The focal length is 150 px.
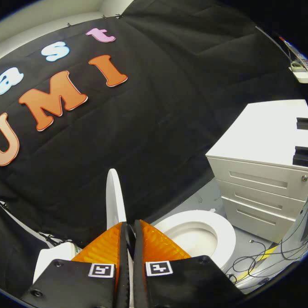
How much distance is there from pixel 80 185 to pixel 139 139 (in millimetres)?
602

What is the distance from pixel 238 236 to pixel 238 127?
830 millimetres

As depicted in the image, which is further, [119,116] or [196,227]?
[119,116]

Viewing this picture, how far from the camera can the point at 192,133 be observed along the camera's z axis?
1340mm

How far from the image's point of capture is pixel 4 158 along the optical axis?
2.212 ft

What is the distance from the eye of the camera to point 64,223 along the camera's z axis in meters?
1.020

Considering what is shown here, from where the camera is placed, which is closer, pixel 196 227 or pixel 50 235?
pixel 196 227

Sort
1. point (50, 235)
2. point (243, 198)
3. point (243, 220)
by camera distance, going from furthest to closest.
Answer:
point (50, 235) → point (243, 220) → point (243, 198)

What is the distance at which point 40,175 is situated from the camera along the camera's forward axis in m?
0.836

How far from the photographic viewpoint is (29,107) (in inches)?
28.30

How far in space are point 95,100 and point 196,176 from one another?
121.9cm

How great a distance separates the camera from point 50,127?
32.48 inches

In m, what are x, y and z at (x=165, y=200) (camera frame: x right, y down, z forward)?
(0.120, 0.503, 1.374)

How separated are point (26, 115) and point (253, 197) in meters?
1.430

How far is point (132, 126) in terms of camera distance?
3.586 ft

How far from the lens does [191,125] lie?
1321 millimetres

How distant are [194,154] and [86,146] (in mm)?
960

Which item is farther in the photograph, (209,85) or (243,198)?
(209,85)

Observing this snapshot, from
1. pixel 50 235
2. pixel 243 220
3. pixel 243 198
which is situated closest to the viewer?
pixel 243 198

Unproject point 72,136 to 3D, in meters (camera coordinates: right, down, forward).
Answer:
(-0.548, -0.145, 0.909)

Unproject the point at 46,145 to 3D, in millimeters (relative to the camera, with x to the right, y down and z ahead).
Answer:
(-720, -77, 833)

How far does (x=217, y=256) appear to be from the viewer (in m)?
0.375

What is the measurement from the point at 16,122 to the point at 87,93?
1.868ft
